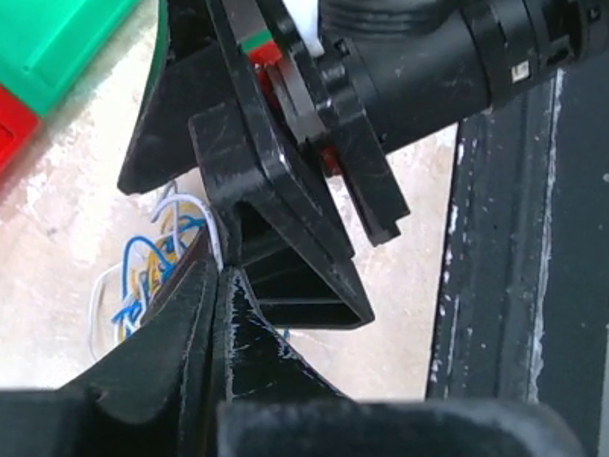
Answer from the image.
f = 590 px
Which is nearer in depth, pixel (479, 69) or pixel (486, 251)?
pixel (479, 69)
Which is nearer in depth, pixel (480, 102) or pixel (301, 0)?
pixel (301, 0)
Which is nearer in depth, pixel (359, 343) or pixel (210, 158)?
pixel (210, 158)
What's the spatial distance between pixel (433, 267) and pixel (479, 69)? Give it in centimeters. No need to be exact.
24
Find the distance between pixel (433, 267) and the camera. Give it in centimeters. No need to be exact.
38
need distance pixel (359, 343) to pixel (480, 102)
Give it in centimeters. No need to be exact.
23
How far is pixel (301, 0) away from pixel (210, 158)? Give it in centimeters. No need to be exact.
4
